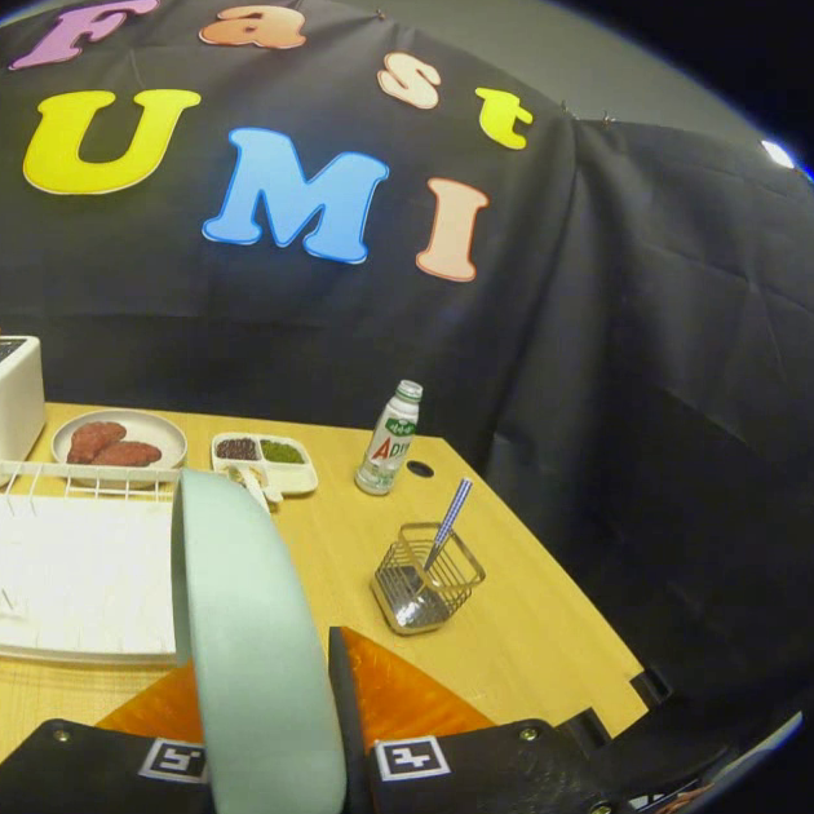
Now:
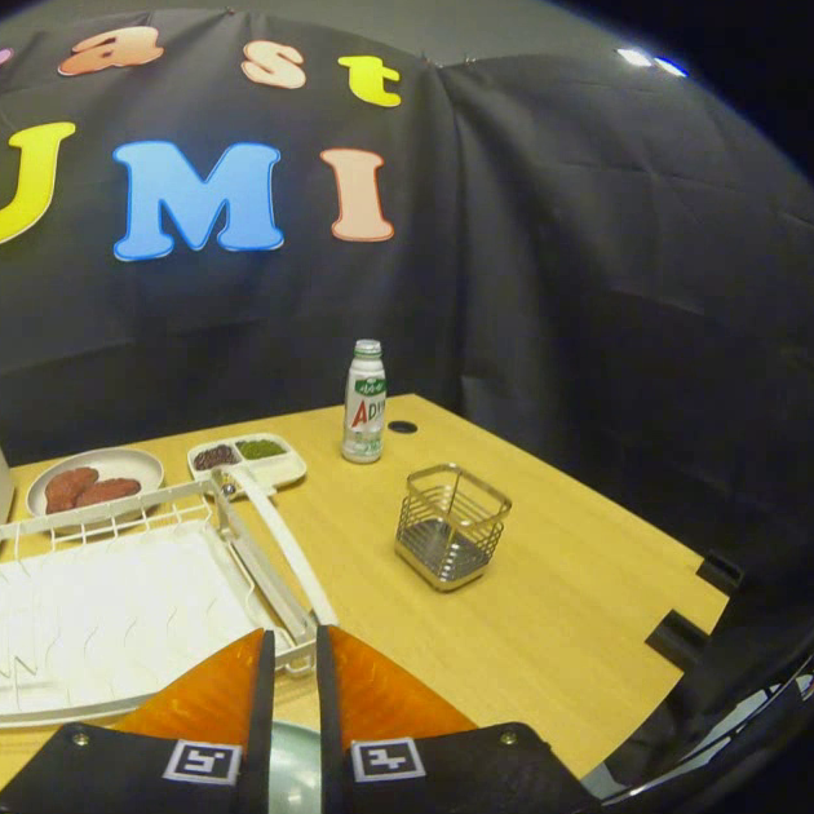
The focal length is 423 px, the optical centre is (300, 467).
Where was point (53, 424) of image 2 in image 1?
[98, 375]
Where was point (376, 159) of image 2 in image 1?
[482, 199]
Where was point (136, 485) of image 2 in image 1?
[157, 453]
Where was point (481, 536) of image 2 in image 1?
[449, 597]
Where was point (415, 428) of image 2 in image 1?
[431, 473]
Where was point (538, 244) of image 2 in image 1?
[610, 325]
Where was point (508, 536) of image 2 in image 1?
[474, 602]
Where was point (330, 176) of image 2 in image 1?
[431, 205]
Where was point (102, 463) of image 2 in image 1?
[132, 423]
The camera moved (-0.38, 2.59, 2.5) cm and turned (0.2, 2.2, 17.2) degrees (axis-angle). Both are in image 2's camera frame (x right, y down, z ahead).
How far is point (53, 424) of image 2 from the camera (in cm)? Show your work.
In image 1: (98, 375)
Lens distortion: too large to triangulate
Depth by eye ≈ 70.2 cm
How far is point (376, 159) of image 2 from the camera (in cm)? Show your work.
In image 1: (482, 199)
Lens distortion: too large to triangulate
Depth by eye ≈ 73.8 cm
